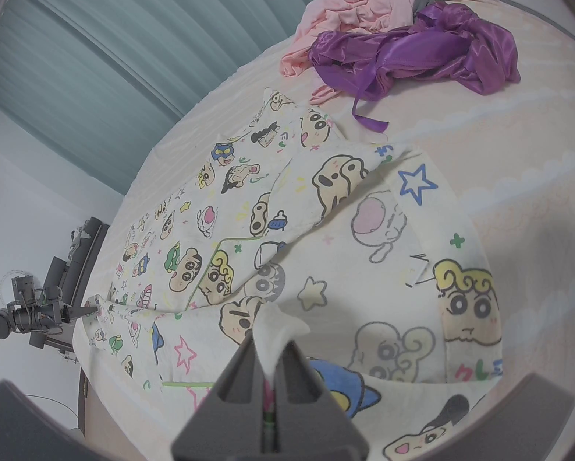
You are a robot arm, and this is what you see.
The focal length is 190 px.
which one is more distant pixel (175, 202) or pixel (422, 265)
Pixel (175, 202).
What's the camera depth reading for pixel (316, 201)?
0.130 metres.
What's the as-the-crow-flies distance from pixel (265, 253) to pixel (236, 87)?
0.690 metres.
